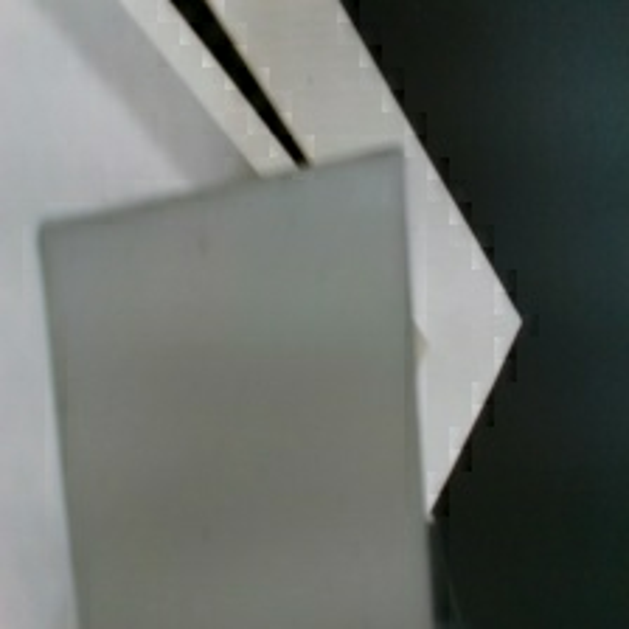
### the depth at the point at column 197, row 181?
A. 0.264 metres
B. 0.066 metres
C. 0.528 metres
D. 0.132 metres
D. 0.132 metres

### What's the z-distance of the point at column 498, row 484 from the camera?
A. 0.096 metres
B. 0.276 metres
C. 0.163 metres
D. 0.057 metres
C. 0.163 metres

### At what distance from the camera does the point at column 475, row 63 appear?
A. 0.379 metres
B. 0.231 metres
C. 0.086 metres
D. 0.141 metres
D. 0.141 metres

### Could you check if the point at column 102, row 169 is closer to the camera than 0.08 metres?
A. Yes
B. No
B. No

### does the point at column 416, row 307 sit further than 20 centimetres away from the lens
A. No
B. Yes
A. No

